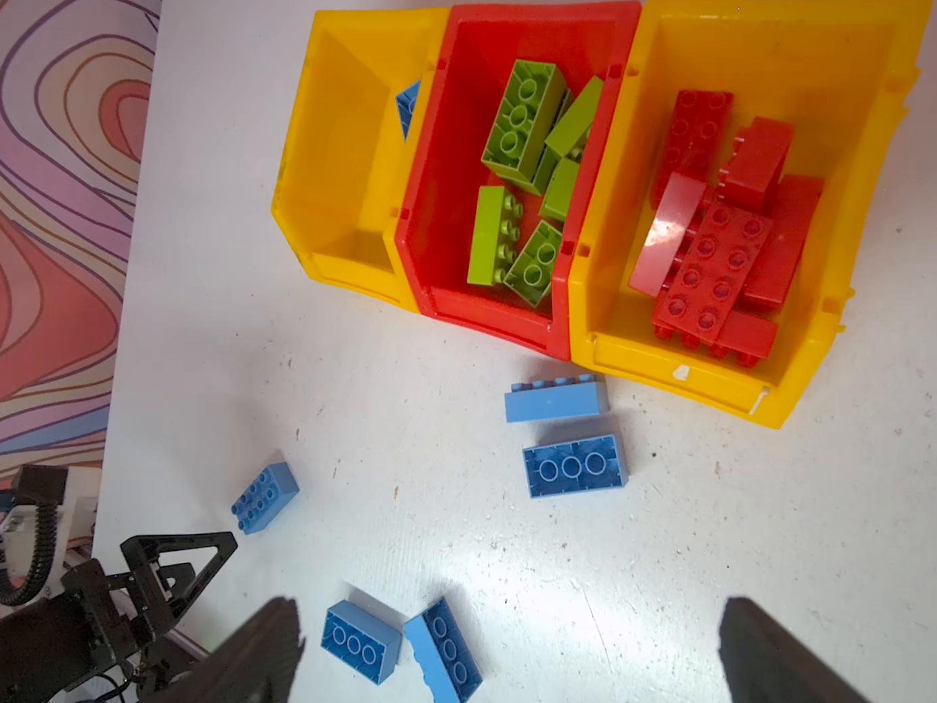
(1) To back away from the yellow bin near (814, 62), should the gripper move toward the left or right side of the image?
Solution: Left.
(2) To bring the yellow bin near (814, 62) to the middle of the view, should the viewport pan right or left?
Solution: Right.
